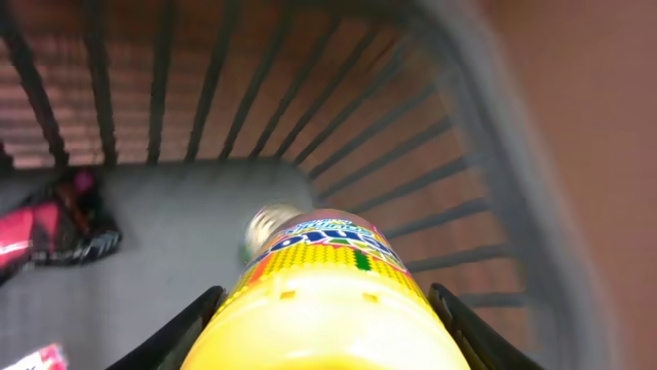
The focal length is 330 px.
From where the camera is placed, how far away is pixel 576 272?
20.7 cm

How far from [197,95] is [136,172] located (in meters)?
0.125

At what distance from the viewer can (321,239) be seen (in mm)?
84

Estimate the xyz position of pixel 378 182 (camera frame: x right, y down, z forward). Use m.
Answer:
(0.048, -0.003, 0.327)

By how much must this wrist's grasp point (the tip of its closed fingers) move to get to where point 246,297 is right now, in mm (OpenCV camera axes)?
(-15, -12, -29)

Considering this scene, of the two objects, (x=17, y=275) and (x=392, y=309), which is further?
(x=17, y=275)

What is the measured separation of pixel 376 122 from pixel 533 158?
0.440 ft

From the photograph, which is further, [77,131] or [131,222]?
[131,222]

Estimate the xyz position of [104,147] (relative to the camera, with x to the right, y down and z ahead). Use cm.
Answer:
(-19.7, -3.3, 28.9)

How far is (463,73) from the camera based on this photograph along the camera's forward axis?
238 mm

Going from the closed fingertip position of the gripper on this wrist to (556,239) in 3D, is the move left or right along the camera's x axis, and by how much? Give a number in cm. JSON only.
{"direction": "right", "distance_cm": 14.8}

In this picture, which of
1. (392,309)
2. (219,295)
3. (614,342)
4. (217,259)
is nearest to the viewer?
(392,309)

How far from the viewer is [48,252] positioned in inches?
10.76

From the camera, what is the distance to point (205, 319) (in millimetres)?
71

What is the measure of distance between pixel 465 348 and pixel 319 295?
0.029 meters

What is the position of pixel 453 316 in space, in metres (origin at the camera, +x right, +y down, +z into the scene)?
(0.027, 0.028, 0.071)

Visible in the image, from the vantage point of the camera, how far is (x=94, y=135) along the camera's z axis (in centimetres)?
27.2

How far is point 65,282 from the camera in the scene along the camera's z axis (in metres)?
0.280

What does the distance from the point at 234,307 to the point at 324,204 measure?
33.8 centimetres

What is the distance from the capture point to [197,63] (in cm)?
23.4

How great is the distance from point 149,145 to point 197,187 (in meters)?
0.070

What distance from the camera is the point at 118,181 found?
12.67 inches

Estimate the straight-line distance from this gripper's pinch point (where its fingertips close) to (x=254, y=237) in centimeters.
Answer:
25.9

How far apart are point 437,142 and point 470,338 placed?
225mm

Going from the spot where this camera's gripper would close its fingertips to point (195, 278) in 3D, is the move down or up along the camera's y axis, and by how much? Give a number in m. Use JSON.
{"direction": "down", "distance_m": 0.058}

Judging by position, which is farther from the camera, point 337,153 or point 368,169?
point 337,153

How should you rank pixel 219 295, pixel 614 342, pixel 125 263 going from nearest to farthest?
1. pixel 219 295
2. pixel 614 342
3. pixel 125 263
